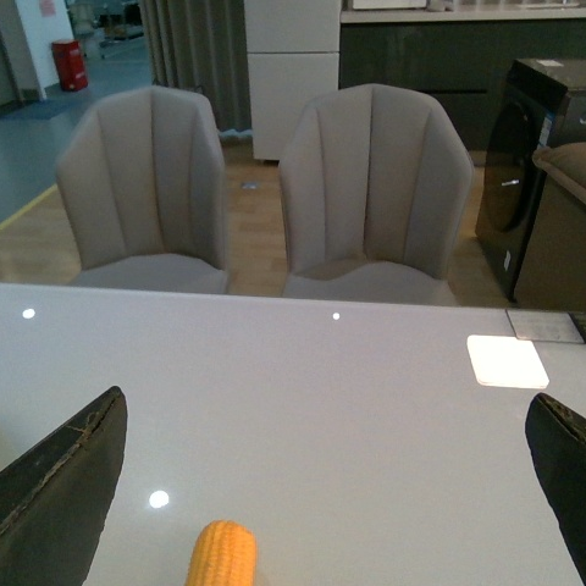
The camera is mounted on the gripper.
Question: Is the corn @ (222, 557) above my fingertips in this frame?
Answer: no

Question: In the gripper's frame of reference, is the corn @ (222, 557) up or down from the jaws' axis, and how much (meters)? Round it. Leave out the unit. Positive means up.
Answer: -0.28

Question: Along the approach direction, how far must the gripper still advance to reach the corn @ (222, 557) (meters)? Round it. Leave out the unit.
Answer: 0.14

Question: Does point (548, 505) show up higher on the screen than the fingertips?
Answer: no

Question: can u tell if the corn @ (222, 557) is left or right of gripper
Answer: left

